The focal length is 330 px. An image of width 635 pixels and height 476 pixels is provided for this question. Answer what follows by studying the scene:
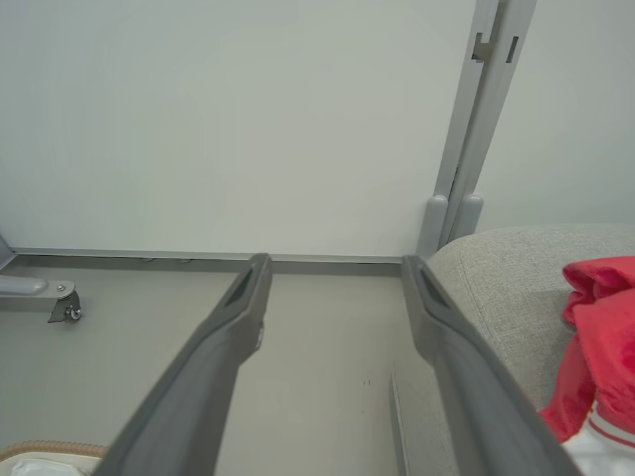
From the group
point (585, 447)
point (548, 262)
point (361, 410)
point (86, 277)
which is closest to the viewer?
point (585, 447)

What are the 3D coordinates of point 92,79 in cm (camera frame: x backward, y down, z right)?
(-50.3, -24.8, -35.2)

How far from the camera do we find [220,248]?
70.7 centimetres

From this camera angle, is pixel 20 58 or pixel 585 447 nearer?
pixel 585 447

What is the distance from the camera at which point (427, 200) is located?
609 mm

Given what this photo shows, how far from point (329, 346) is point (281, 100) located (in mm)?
444

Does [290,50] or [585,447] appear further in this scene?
[290,50]

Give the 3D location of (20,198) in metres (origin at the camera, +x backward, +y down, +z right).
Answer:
(-0.647, -0.079, -0.598)

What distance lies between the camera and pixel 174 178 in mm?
605

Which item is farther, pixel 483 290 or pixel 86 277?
pixel 86 277

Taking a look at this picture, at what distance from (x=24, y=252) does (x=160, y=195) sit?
1.332 feet

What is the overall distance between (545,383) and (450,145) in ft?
1.393

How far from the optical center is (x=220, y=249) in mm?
707

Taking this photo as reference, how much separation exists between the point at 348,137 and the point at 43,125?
20.64 inches

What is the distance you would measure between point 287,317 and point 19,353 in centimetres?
51.7

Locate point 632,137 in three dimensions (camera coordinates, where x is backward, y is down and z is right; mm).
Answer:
(-515, -170, 529)

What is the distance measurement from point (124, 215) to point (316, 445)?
559mm

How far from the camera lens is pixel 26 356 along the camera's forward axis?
60.9cm

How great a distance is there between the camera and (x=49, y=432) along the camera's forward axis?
0.502 meters

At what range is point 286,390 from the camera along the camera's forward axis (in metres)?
0.555

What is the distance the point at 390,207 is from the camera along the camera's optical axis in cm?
62.6

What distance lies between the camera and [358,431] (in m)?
0.500

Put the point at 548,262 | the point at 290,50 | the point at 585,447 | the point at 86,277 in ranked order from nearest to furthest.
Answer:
the point at 585,447 < the point at 548,262 < the point at 290,50 < the point at 86,277
